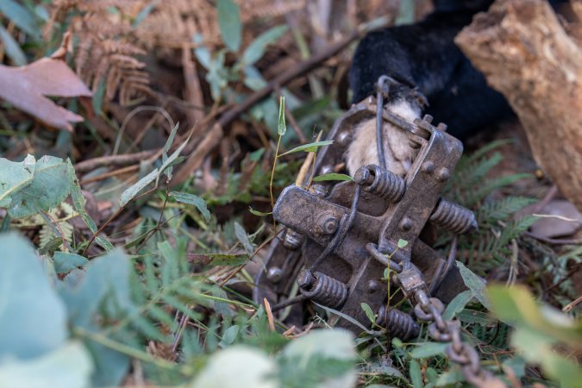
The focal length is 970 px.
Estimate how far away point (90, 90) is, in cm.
92.8
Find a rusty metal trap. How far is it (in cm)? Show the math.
Location: (370, 232)
Opposite edges: (303, 322), (440, 126)
Size in pixels = √((440 − 303)² + (322 − 126)²) = 239 px
Real size ≈ 16.7 cm
Distance = focal length × real size ÷ size in pixels = 970 × 16.7 ÷ 239 = 67.8 cm
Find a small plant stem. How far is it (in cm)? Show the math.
Location: (131, 351)
Opposite edges: (72, 329), (191, 373)
Size in pixels = √((191 − 72)² + (373 − 329)²) = 127 px
Real size ≈ 6.6 cm
Distance = focal length × real size ÷ size in pixels = 970 × 6.6 ÷ 127 = 50.4 cm
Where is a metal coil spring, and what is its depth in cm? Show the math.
Location: (322, 289)
Opposite edges: (298, 278), (346, 298)
Size in pixels = √((346 − 298)² + (298 − 278)²) = 52 px
Real size ≈ 3.5 cm
Distance = focal length × real size ÷ size in pixels = 970 × 3.5 ÷ 52 = 65.3 cm
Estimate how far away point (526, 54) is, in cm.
64.4
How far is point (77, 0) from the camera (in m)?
0.933
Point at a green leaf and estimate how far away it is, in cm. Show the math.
Location: (81, 206)
Opposite edges: (66, 159), (105, 250)
Size in pixels = √((105 − 66)² + (250 − 159)²) = 99 px
Real size ≈ 7.0 cm
Distance = focal length × real size ÷ size in pixels = 970 × 7.0 ÷ 99 = 68.6 cm
